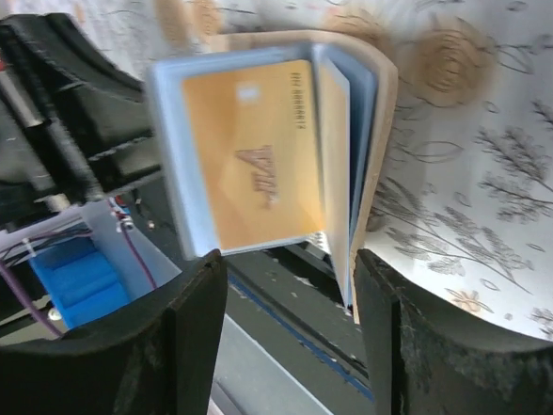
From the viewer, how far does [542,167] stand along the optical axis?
4.85 inches

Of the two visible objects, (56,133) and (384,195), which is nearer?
(384,195)

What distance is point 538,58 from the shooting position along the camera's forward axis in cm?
11.2

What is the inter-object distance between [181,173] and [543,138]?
129 mm

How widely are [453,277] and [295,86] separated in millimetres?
103

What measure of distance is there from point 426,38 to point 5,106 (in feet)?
0.650

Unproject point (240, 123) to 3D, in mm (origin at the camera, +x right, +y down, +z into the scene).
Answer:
(-15, -34, 165)

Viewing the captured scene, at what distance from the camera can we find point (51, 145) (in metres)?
0.223

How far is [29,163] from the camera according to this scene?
0.707ft

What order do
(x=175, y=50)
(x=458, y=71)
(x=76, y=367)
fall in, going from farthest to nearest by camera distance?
(x=175, y=50) → (x=458, y=71) → (x=76, y=367)

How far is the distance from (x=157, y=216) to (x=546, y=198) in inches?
15.08

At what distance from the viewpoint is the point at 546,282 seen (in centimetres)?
13.8

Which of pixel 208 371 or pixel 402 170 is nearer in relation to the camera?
pixel 208 371

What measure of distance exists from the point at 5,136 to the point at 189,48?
114 millimetres

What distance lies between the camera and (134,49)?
31.7 centimetres

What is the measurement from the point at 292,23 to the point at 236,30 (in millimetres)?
43

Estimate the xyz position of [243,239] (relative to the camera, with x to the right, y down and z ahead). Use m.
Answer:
(-0.015, 0.014, 0.185)

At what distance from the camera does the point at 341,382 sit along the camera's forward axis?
27.7cm

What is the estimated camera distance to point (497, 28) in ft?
0.382

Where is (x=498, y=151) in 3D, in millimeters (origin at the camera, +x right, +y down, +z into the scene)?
(74, -18, 132)

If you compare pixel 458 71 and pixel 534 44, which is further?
pixel 458 71

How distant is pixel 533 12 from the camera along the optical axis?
10.8 cm

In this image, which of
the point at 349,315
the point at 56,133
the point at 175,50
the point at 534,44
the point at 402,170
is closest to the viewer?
the point at 534,44
